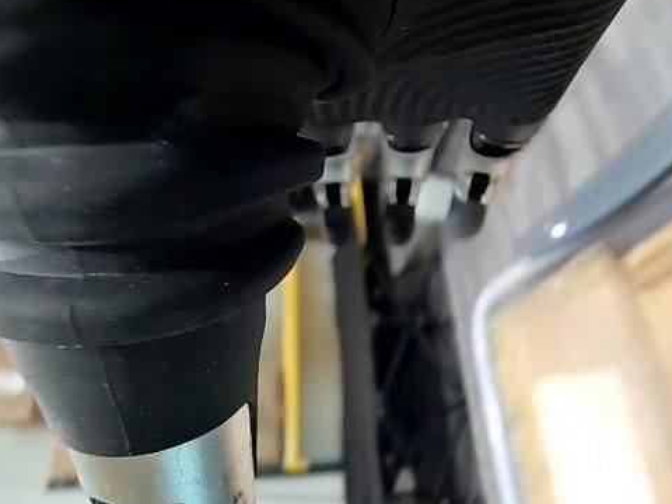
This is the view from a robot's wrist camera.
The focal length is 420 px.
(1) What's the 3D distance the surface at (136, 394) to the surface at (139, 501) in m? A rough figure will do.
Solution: Around 0.03 metres
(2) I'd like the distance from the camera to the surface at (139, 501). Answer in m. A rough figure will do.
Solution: Around 0.08 metres
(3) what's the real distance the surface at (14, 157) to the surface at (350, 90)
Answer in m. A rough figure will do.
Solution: Around 0.05 metres
